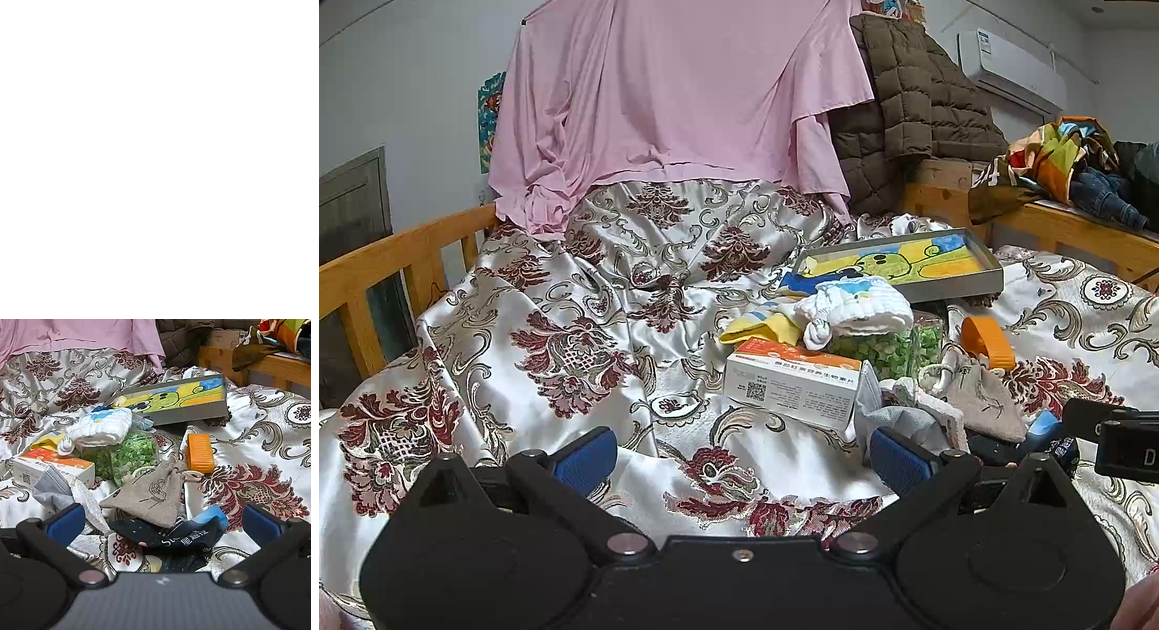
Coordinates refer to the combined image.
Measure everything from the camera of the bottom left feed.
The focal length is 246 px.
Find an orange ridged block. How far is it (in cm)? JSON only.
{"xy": [199, 453], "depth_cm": 41.6}
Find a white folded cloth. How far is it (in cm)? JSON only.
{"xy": [102, 425], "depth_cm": 39.0}
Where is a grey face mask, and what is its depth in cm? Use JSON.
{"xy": [52, 488], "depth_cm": 26.4}
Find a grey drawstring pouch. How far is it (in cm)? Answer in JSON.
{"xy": [151, 494], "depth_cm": 31.4}
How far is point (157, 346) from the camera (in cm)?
100.5
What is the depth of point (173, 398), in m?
0.702
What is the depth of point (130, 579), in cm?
5.5
